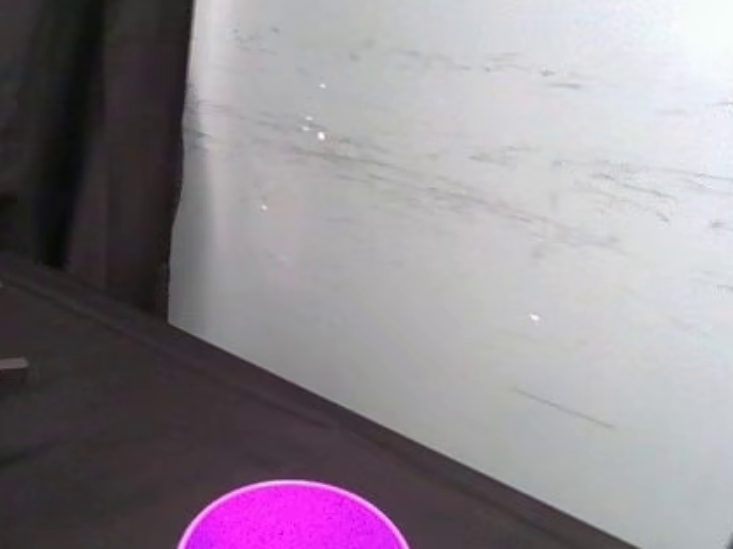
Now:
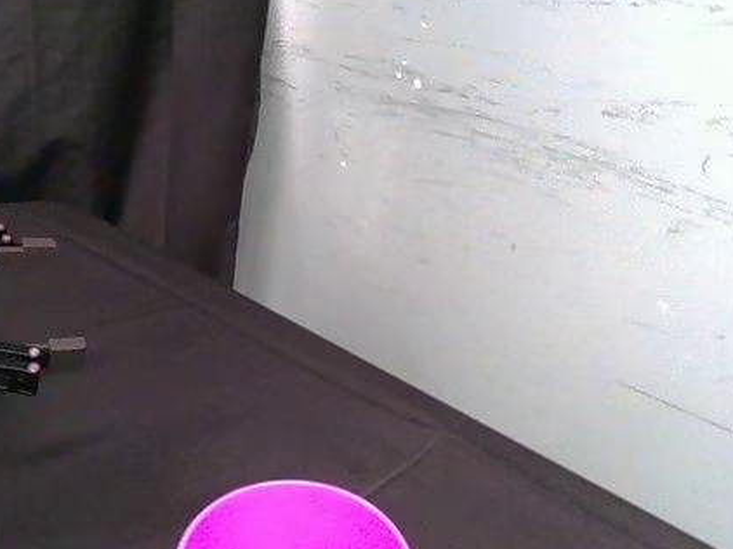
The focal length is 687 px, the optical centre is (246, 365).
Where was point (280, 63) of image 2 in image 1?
[204, 120]
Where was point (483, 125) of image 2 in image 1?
[378, 170]
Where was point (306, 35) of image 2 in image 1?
[225, 95]
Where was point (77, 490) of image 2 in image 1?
[26, 491]
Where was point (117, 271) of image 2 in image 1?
[60, 310]
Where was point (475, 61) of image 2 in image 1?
[366, 116]
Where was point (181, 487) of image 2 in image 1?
[115, 484]
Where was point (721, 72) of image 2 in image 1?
[557, 123]
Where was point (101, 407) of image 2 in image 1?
[46, 424]
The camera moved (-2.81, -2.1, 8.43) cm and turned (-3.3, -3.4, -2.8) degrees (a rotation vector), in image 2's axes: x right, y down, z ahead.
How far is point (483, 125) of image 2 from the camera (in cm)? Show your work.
In image 1: (378, 170)
Lens distortion: small
With the camera's turn undone = (378, 170) rotated by (3.3, 3.4, 2.8) degrees = (434, 131)
Shift in x = 434 - 483 = -49 px
Pixels from centre = 434 - 246 = 188 px
Depth = (focal length * move right - pixels from centre * move ahead) / shift = (687 * (-2.81) - 188 * 8.43) / (-49) = (-1930.47 - 1584.84) / (-49) = -3515.31 / (-49) = 71.7 cm
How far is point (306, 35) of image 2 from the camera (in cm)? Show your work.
In image 1: (225, 95)
Lens distortion: small
With the camera's turn undone = (225, 95) rotated by (3.3, 3.4, 2.8) degrees = (280, 48)
Shift in x = 280 - 306 = -26 px
Pixels from centre = 280 - 246 = 34 px
Depth = (focal length * move right - pixels from centre * move ahead) / shift = (687 * (-2.81) - 34 * 8.43) / (-26) = (-1930.47 - 286.62) / (-26) = -2217.09 / (-26) = 85.3 cm
